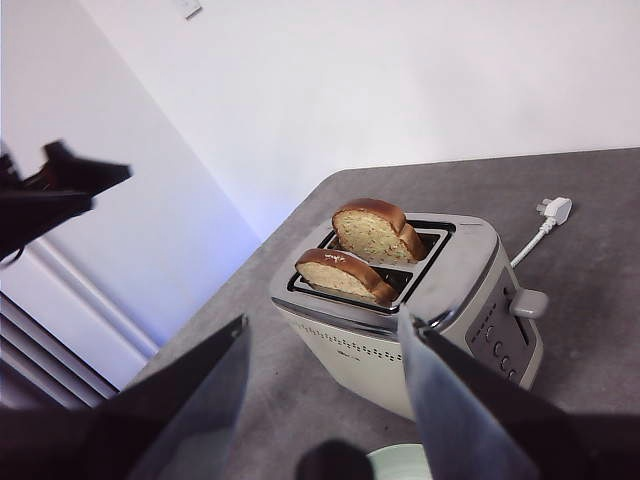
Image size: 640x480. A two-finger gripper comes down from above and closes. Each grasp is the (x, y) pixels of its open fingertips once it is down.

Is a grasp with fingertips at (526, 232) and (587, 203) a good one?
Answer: Yes

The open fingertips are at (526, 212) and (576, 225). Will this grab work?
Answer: Yes

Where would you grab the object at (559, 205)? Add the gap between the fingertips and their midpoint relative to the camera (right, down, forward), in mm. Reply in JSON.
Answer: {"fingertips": [[523, 232], [588, 206]], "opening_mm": 88, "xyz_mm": [314, -26, 625]}

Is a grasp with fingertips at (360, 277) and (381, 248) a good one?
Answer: No

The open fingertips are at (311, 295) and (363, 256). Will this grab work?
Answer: Yes

